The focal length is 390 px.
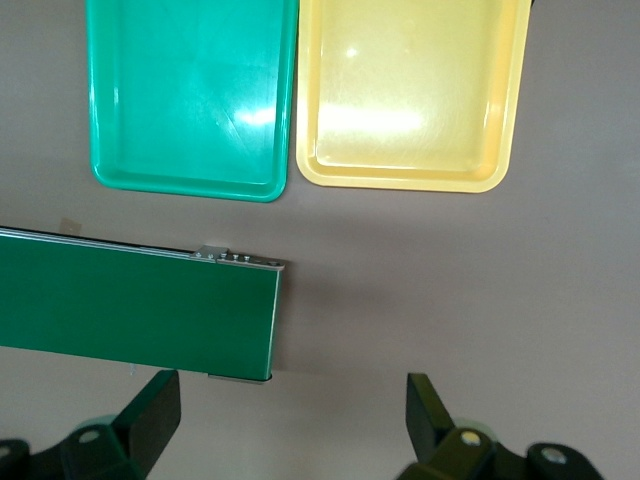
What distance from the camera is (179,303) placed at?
481 mm

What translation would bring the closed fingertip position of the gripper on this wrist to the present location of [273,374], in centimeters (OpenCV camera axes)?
(-6.2, 13.7, 40.7)

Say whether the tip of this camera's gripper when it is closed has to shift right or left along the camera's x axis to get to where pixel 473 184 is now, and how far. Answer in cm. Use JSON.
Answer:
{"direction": "right", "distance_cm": 20.0}

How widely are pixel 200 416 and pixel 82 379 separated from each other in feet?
0.614

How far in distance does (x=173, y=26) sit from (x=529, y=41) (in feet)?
1.450

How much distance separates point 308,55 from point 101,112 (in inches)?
10.69

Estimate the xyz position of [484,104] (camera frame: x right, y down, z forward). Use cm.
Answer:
(20.6, -17.4, 48.8)

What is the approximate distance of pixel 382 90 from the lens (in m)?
0.488

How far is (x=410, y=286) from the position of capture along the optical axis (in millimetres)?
538

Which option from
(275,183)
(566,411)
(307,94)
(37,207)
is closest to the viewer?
(307,94)

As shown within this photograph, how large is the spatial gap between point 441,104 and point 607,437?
1.814 ft

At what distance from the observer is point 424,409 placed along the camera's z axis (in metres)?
0.121

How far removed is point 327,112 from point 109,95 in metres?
0.280

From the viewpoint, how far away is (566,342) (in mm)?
549

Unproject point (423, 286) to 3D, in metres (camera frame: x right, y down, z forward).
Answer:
(0.140, 0.062, 0.538)

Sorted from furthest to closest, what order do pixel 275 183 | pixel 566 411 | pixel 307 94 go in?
pixel 566 411, pixel 275 183, pixel 307 94

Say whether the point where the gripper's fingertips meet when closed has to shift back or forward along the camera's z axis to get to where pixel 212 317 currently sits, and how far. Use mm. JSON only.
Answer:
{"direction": "forward", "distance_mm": 321}

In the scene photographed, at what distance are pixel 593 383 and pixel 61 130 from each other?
0.826 meters

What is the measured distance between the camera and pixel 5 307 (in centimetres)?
48.5

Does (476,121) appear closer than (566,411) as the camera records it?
Yes

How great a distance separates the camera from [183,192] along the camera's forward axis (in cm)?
50.1

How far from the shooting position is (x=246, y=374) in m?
0.500

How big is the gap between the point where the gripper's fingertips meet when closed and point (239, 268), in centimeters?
32.3

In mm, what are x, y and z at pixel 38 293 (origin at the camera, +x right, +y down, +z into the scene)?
(-356, 65, 481)

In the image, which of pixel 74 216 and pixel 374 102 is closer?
pixel 374 102

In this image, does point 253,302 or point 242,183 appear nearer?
point 253,302

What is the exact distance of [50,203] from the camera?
1.735ft
